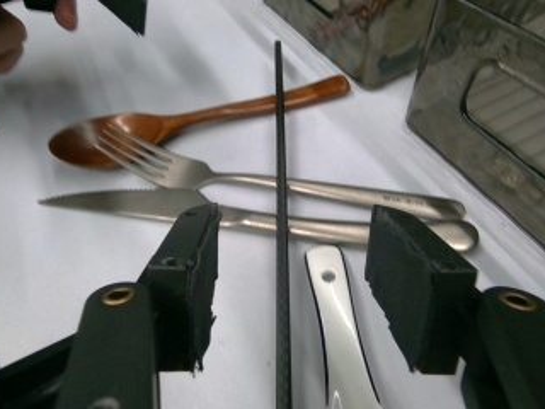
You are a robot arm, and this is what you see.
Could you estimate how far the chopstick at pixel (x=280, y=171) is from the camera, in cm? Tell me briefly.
Seen from the camera, the chopstick at pixel (x=280, y=171) lies at a depth of 19.5 centimeters.
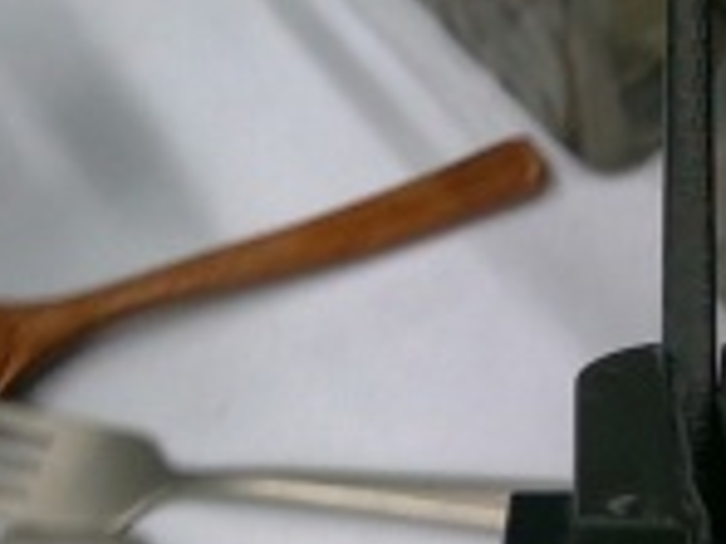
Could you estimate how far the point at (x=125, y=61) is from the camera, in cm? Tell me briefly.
Seen from the camera, the point at (x=125, y=61) lies at a depth of 30.2 centimeters.
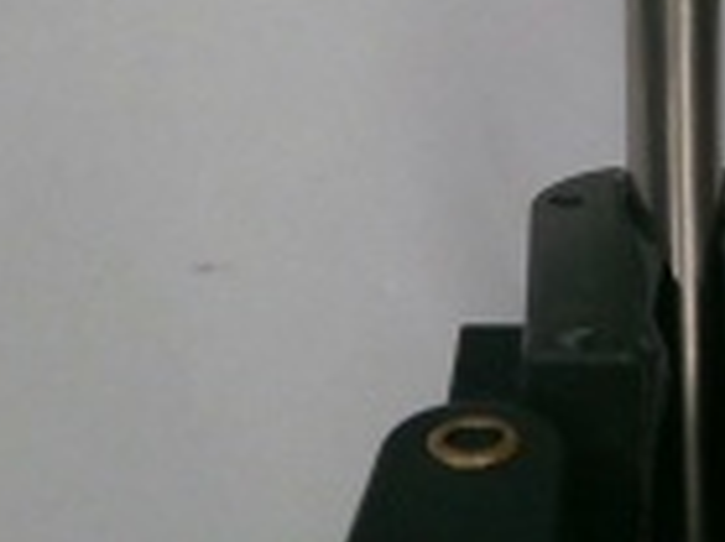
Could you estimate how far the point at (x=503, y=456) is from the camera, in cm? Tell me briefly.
Seen from the camera, the point at (x=503, y=456) lies at a depth of 6.9 centimeters.
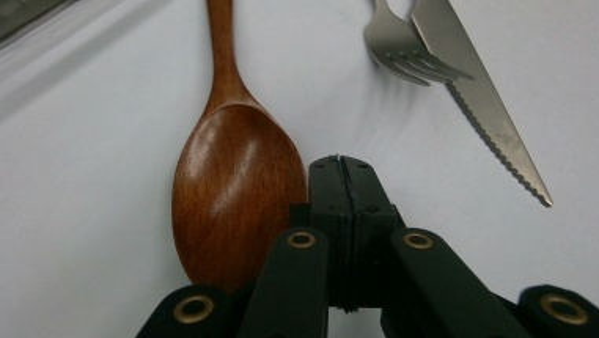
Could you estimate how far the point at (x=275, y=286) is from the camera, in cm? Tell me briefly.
Seen from the camera, the point at (x=275, y=286) lies at a depth of 5.8 centimeters.
